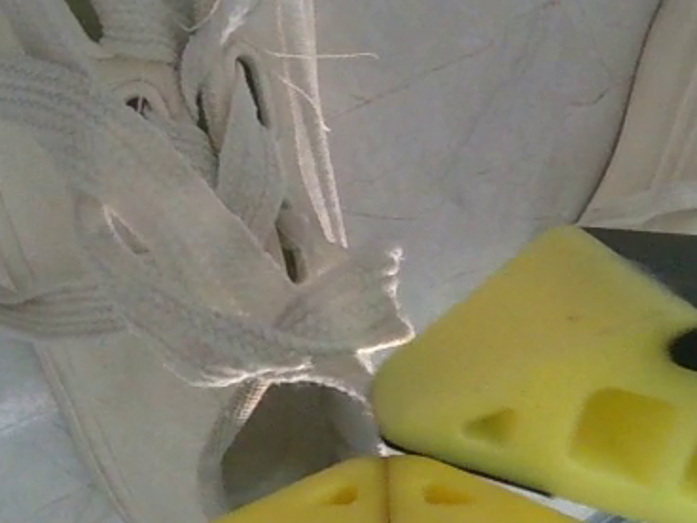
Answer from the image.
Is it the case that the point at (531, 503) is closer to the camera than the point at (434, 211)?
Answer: yes
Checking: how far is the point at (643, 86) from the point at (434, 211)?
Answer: 12.2 cm
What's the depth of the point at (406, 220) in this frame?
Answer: 28.3 cm
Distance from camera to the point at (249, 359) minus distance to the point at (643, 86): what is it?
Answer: -20.1 cm
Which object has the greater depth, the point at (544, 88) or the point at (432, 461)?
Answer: the point at (544, 88)
